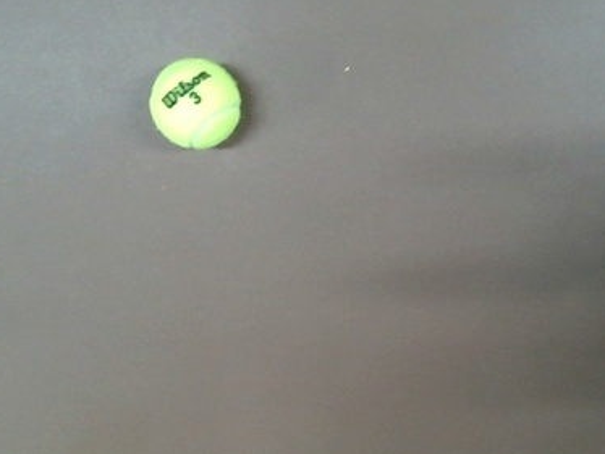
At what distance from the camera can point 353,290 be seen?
55.8 centimetres

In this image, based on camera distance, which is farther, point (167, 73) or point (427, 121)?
point (427, 121)

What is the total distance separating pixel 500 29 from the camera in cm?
51.4

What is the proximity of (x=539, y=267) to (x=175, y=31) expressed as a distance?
0.369 meters

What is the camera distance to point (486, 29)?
1.687 ft

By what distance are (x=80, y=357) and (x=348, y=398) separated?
0.828 ft

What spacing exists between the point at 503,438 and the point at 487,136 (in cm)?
28.6

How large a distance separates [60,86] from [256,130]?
0.542ft

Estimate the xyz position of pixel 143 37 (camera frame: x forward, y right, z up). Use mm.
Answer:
(524, -129, 153)

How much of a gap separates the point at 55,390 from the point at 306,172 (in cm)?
31.3

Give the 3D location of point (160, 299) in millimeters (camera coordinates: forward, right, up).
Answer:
(565, -127, -66)

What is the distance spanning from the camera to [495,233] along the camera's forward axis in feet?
1.786

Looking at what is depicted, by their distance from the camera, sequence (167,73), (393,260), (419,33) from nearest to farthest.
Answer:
(167,73) < (419,33) < (393,260)

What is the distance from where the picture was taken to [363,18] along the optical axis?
1.692 ft

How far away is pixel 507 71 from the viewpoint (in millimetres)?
520

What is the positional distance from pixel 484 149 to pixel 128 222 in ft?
1.024

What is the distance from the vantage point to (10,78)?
533mm

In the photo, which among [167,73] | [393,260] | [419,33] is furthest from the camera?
[393,260]

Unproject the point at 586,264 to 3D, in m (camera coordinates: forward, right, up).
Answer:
(0.547, 0.252, -0.033)

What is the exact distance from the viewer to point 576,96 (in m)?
0.521

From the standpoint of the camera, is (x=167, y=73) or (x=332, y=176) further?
(x=332, y=176)

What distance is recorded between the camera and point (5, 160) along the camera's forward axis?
0.546 m

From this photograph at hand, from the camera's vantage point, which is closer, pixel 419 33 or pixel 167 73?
pixel 167 73
